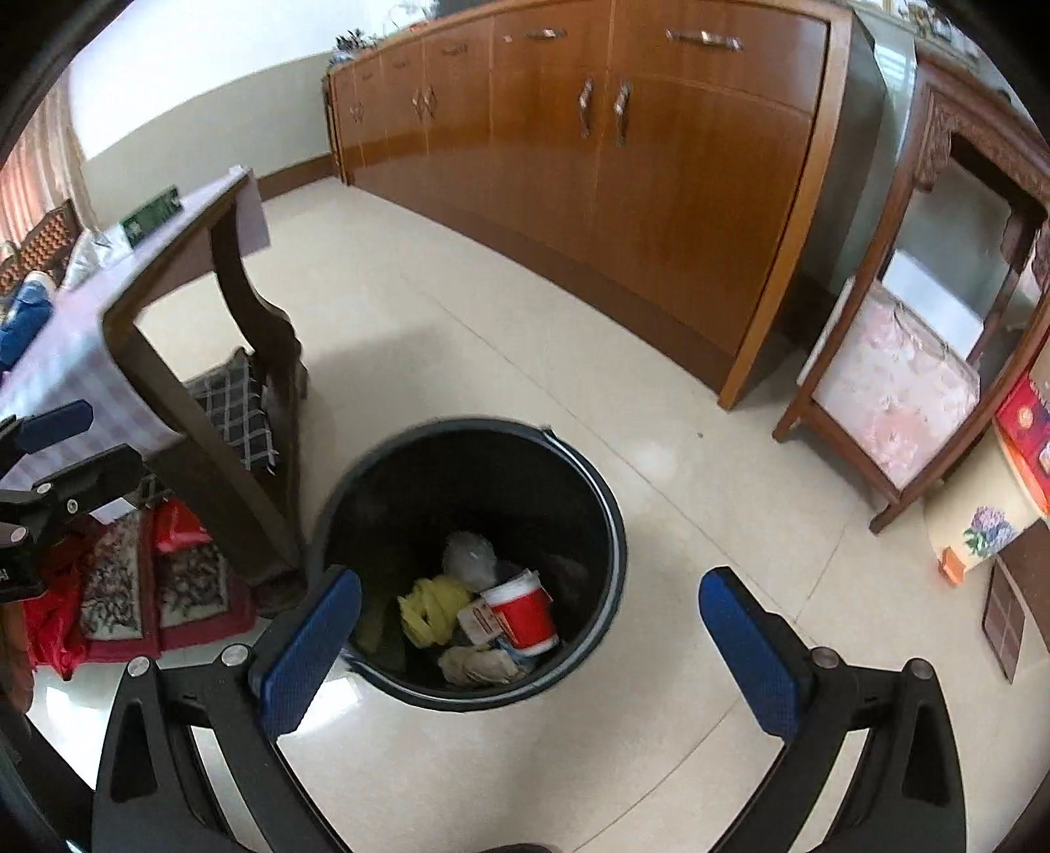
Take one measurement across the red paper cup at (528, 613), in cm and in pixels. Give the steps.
True span ≈ 5.9 cm
Endpoints: (502, 628), (551, 601)
Apparent span = √((551 − 502)² + (628 − 601)²) = 56 px
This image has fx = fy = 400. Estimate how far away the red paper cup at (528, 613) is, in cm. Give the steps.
Depth = focal length × true span ÷ apparent span = 400 × 5.9 ÷ 56 = 42.1 cm
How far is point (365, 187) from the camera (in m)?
1.581
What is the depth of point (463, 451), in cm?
36.8
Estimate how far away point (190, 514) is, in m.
0.403
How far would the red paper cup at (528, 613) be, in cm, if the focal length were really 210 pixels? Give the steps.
Depth = focal length × true span ÷ apparent span = 210 × 5.9 ÷ 56 = 22.1 cm
